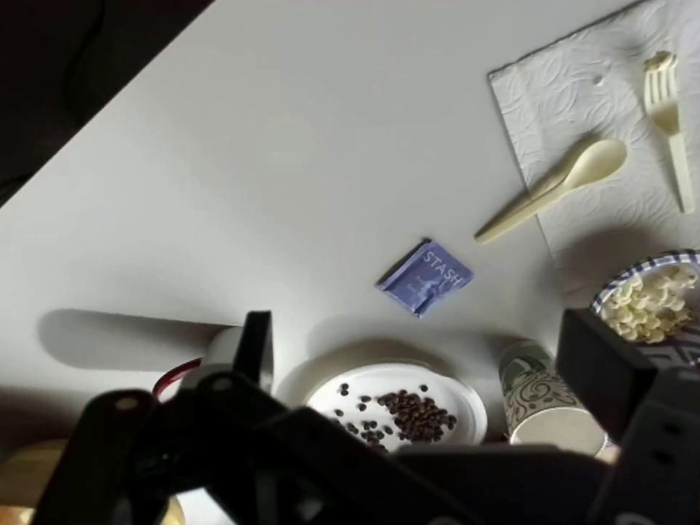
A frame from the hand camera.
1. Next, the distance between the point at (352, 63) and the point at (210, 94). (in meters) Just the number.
0.124
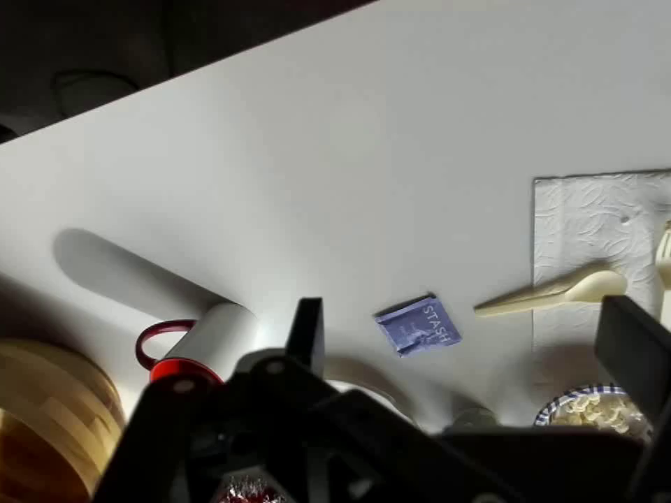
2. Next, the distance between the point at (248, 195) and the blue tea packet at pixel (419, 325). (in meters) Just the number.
0.228
